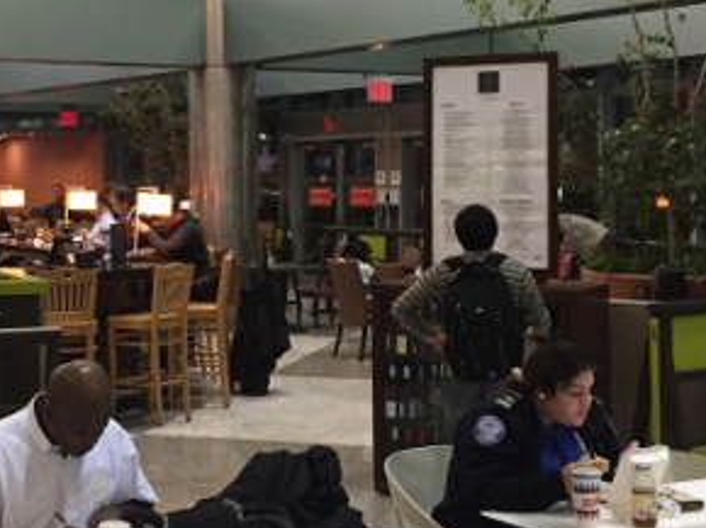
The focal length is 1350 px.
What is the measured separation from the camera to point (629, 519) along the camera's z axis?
3.63m

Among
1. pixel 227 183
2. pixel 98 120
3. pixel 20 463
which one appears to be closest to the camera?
pixel 20 463

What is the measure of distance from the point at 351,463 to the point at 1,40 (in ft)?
18.7

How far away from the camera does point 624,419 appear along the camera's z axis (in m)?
6.14

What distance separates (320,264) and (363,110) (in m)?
1.88

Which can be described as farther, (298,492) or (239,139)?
(239,139)

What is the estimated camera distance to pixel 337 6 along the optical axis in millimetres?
10272

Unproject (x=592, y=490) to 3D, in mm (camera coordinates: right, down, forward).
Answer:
(595, 564, 3536)

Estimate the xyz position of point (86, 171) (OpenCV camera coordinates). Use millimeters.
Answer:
(-4546, -1571, 22722)

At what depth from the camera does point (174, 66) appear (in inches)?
461

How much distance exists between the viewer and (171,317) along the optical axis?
28.4 feet

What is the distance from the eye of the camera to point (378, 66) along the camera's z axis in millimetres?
13177

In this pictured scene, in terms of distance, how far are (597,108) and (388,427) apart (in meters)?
6.74

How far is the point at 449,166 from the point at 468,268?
3.97 feet

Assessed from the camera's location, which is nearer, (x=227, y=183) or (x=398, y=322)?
(x=398, y=322)

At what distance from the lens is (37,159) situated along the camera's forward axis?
22950 millimetres

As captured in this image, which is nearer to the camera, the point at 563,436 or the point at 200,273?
the point at 563,436

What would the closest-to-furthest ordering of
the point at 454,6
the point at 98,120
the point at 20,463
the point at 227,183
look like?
the point at 20,463
the point at 454,6
the point at 227,183
the point at 98,120

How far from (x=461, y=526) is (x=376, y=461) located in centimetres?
295

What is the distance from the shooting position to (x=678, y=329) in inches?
239

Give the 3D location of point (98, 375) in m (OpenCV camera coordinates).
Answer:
(-0.60, 0.26, 3.16)

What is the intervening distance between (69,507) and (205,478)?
3.57 meters

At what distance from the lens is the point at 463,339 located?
550 cm
